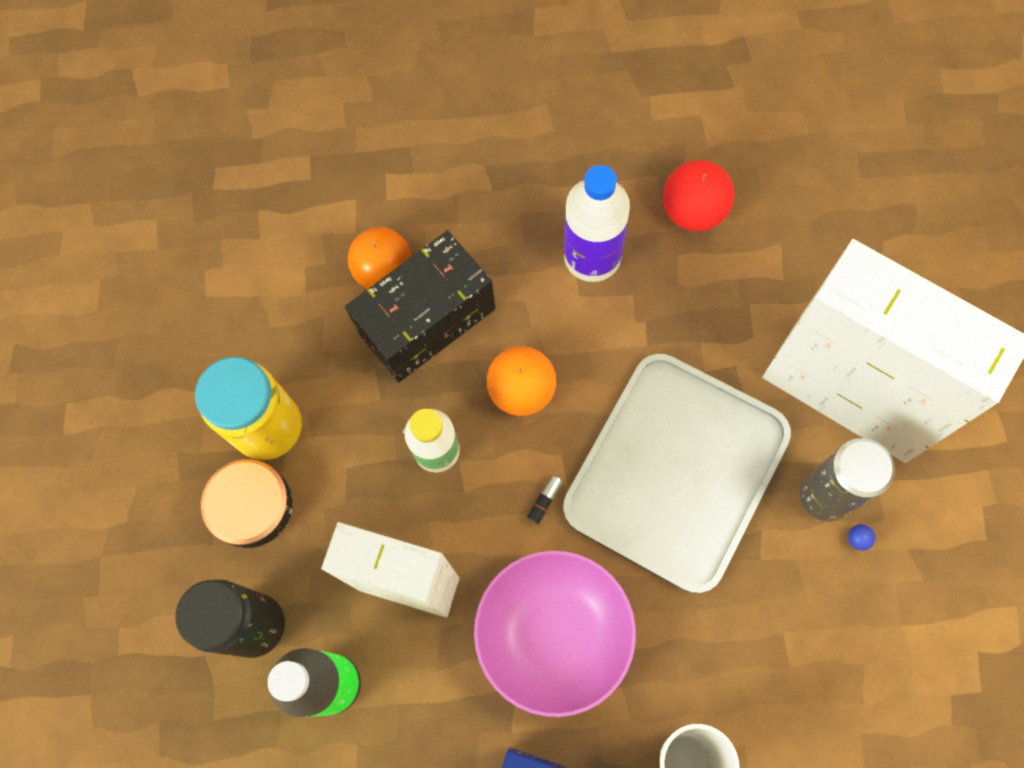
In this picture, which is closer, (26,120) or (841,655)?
(841,655)

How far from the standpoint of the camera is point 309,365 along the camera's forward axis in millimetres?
1067

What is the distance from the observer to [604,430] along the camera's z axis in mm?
1023

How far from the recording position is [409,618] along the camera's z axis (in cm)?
98.5

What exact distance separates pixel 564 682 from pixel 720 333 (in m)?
0.393

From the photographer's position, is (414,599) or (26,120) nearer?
(414,599)

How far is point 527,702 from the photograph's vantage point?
92.8cm

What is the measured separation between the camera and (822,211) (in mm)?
1101

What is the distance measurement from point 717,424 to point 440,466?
0.286m

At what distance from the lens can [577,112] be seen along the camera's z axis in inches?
45.20

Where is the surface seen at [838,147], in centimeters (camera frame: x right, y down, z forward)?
(36.5, -26.5, 112.4)

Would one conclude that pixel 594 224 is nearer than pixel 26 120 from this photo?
Yes

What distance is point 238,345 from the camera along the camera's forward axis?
1.076 m

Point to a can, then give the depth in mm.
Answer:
(847, 479), 877 mm

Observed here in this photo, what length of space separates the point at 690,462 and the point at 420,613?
1.015ft

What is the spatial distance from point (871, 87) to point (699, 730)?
0.737m

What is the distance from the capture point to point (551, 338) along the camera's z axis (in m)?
1.067

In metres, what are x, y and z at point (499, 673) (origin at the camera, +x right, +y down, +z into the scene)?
(-0.012, 0.272, 0.943)
